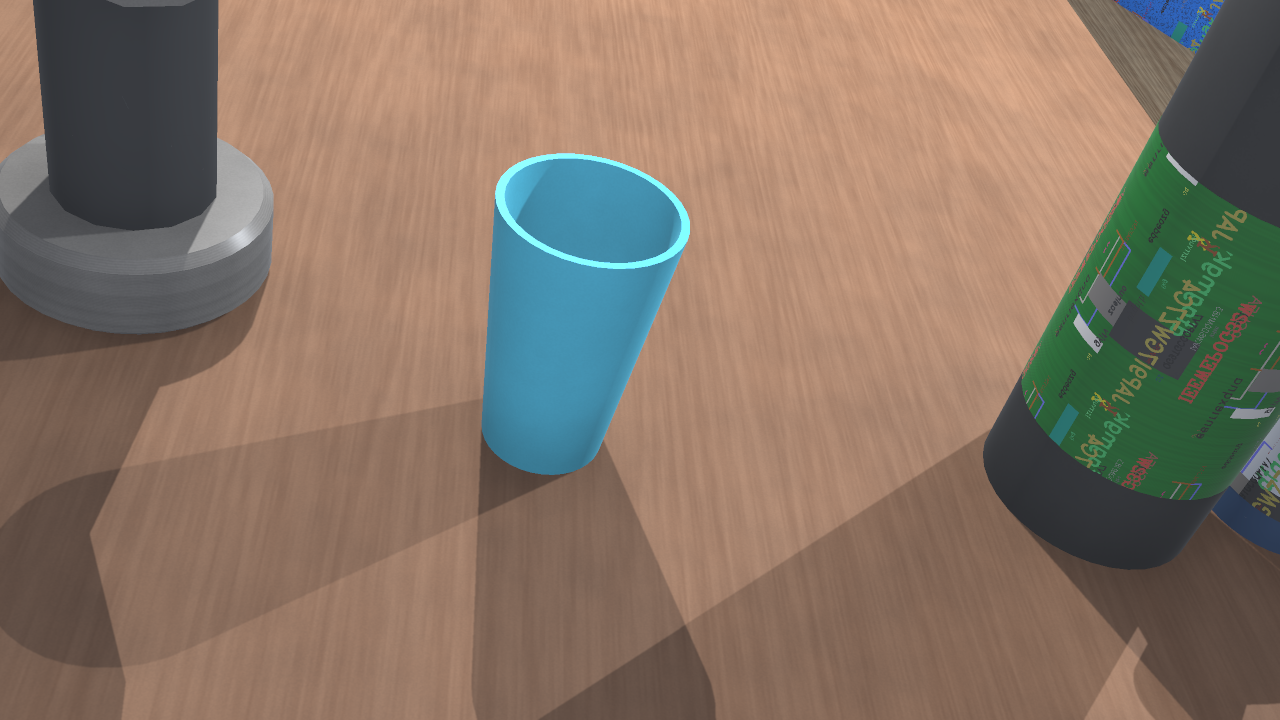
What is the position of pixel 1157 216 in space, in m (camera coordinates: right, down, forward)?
(0.173, -0.048, 0.426)

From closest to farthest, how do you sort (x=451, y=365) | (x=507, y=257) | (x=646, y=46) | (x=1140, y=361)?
(x=507, y=257)
(x=1140, y=361)
(x=451, y=365)
(x=646, y=46)

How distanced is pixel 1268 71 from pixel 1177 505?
16.7cm

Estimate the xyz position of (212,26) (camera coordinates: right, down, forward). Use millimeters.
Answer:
(-147, -115, 440)

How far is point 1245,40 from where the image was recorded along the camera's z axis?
1.280ft

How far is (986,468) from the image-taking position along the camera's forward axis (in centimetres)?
52.1

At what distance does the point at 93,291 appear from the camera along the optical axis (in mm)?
454

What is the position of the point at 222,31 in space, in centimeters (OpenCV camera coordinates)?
(-21.4, -16.8, 65.4)

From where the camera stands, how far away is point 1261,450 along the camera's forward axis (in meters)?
0.510

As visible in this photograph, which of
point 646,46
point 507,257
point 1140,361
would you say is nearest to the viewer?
point 507,257

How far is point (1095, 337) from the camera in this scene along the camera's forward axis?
0.456 metres

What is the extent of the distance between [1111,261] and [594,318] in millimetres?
185

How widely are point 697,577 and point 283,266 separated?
0.709 feet

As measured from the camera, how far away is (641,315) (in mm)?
419

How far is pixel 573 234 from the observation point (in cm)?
45.6

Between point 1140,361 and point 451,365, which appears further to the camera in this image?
point 451,365

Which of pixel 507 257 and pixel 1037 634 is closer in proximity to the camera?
pixel 507 257

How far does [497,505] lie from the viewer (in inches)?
17.66

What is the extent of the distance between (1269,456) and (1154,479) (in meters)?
0.077

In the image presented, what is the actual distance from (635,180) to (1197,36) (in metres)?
3.508

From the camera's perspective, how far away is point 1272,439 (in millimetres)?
505

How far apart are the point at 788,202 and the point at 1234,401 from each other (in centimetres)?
26.4

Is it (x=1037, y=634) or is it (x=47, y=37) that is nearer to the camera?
(x=47, y=37)
